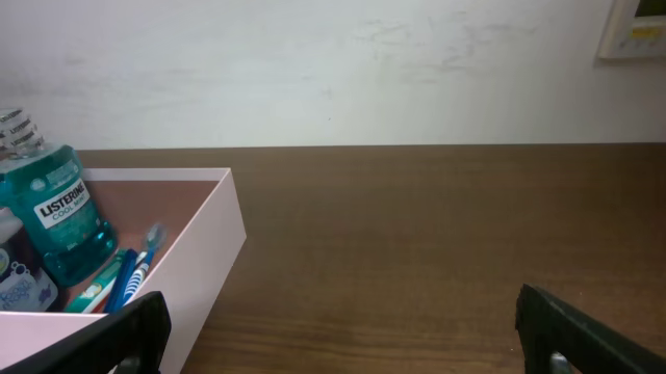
Prompt: Determine how far the end effector tips are from the mouthwash @ (x=45, y=193).
Response: 336mm

Prompt: How much do the fingers need to go left or right to get in line with the toothbrush @ (x=156, y=235)?
Response: left 205mm

Prompt: How far must I push the gripper forward so the fingertips line up with the toothbrush @ (x=156, y=235)?
Response: 260mm

